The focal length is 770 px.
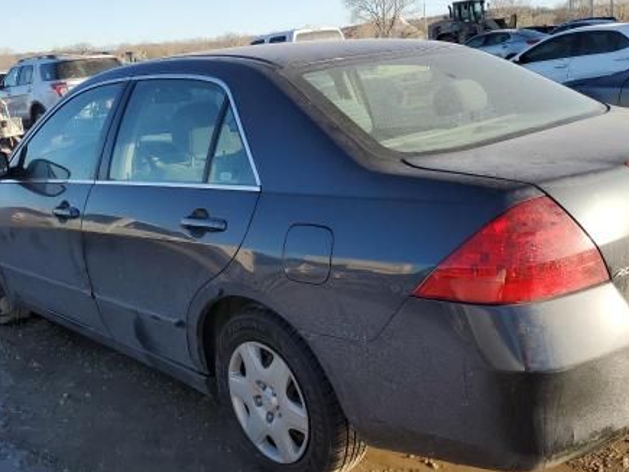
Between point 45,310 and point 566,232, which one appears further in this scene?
point 45,310

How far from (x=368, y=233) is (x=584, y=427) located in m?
0.83

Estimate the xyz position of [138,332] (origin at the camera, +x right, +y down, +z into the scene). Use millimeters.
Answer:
(-783, 429, 3471)

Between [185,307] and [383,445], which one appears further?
[185,307]

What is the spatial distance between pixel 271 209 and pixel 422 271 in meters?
0.68

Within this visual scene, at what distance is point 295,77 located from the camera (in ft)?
9.46

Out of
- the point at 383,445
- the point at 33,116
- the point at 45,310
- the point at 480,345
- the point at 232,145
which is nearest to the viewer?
the point at 480,345

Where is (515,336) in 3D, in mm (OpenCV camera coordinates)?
(541, 270, 2041)

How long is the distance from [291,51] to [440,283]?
1502mm

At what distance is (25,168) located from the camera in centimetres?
435

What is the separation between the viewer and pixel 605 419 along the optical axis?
2.14 m

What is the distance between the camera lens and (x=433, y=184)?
2.24 metres

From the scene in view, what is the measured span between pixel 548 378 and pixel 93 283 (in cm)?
236

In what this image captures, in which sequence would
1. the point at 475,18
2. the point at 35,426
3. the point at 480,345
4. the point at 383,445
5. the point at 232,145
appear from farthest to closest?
the point at 475,18, the point at 35,426, the point at 232,145, the point at 383,445, the point at 480,345

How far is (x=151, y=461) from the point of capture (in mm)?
3224

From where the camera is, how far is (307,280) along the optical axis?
247 cm

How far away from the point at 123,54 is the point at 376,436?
85.4 feet

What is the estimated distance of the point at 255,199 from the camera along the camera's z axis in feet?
8.92

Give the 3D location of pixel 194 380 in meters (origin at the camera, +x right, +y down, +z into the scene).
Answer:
(-0.50, 0.60, 3.25)

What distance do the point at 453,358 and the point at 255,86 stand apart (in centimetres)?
132

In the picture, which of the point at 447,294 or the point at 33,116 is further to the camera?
the point at 33,116

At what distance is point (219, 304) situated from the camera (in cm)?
295

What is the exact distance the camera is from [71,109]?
4089 mm
